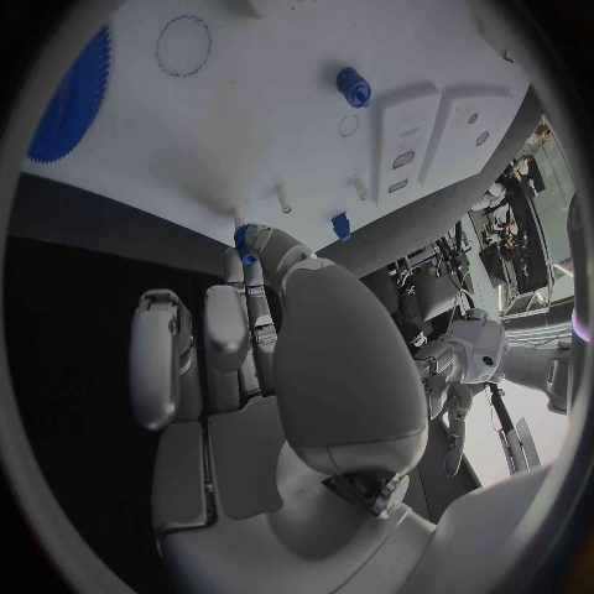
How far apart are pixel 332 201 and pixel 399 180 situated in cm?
7.6

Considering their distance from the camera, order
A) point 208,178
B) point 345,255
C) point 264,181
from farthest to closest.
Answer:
1. point 345,255
2. point 264,181
3. point 208,178

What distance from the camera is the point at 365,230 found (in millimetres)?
252

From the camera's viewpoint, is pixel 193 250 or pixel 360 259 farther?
pixel 360 259

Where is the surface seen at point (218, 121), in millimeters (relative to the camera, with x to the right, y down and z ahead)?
(-36, -68, 59)

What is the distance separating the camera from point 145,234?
0.098 m

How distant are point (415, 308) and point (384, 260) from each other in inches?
89.67

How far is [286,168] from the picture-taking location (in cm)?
10.3

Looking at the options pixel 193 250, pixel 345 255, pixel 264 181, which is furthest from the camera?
pixel 345 255

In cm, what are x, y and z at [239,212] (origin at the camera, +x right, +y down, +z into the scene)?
(-4.1, -5.3, 12.0)

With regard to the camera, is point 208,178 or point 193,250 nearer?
point 208,178

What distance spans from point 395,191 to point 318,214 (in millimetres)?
94

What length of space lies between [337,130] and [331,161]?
0.077 feet

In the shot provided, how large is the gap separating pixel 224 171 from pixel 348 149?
0.087 m

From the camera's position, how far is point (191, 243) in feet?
0.438

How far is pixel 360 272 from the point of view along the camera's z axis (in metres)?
0.526

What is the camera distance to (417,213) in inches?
9.66

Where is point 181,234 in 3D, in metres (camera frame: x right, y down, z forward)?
(-0.094, -0.042, 0.119)

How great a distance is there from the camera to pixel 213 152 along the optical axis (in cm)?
7.2

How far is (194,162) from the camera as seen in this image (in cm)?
7.2

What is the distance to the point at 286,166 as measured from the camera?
0.331 feet

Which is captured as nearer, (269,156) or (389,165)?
(269,156)

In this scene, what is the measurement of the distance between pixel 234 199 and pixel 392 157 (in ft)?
0.435
